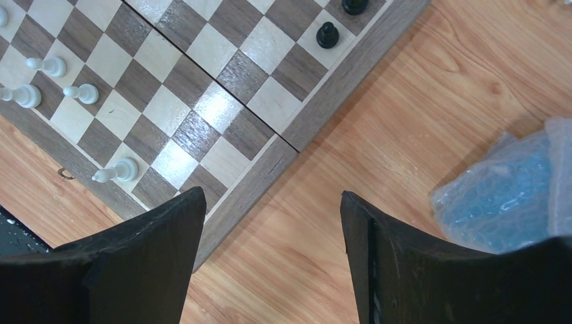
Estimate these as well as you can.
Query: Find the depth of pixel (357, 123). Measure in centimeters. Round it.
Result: It's 23 centimeters away.
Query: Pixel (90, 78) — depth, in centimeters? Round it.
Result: Its depth is about 23 centimeters.
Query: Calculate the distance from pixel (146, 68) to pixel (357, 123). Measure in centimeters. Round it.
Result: About 17 centimeters, straight-line.
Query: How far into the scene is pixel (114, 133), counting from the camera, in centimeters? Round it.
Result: The camera is 24 centimeters from pixel (114, 133).
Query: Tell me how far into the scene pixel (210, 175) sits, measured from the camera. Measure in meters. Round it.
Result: About 0.23 meters.
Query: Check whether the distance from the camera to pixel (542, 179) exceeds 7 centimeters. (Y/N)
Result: Y
